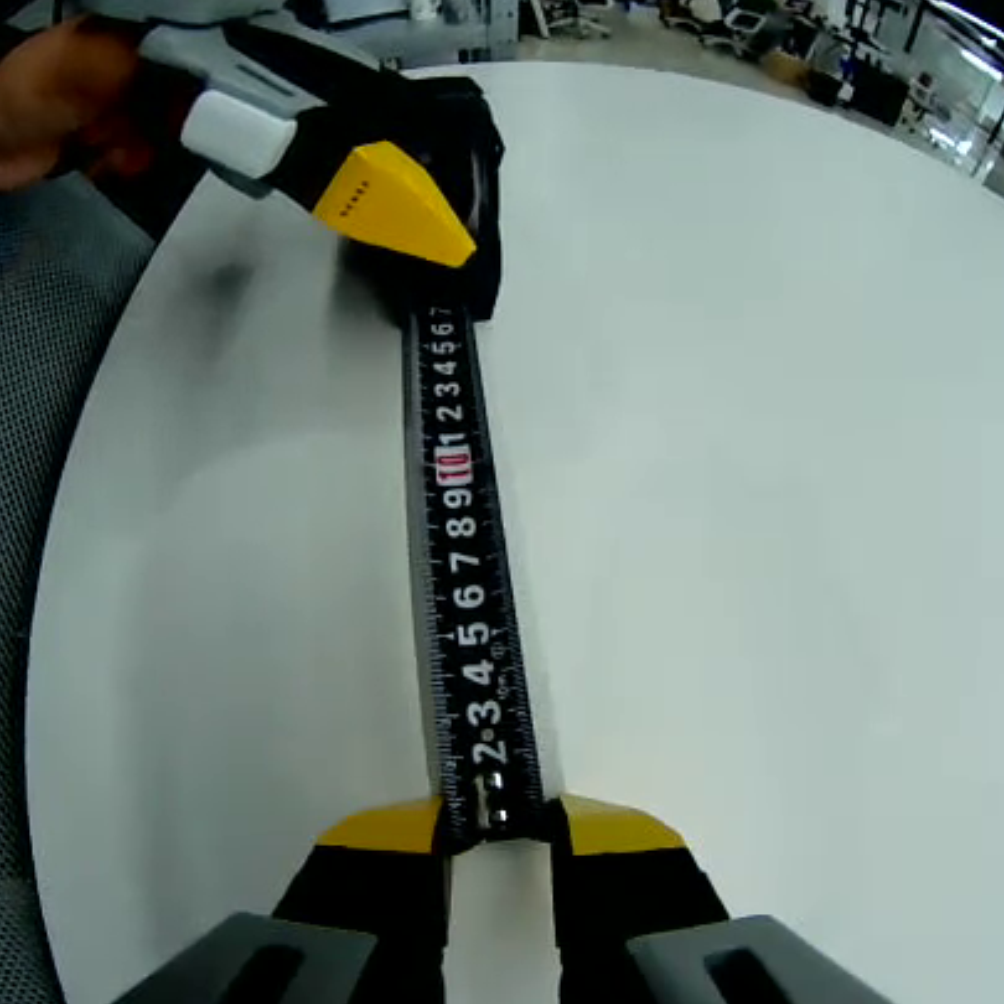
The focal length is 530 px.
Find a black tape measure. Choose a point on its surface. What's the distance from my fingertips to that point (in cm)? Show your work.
Where the fingertips would meet: pixel (500, 793), depth ~ 12.5 cm
Black tape measure: pixel (469, 638), depth ~ 12.4 cm
Ahead = object depth - fingertip depth = 12.4 - 12.5 = -0.1 cm
Right of the fingertips ~ -0.8 cm
Down from the fingertips ~ -4.2 cm
Straight-line distance = sqrt(ahead**2 + right**2 + down**2) = sqrt((-0.1)**2 + (-0.8)**2 + (-4.2)**2) = 4.3 cm
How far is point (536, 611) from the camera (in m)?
0.146
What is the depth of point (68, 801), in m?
0.122
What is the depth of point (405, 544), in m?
0.155
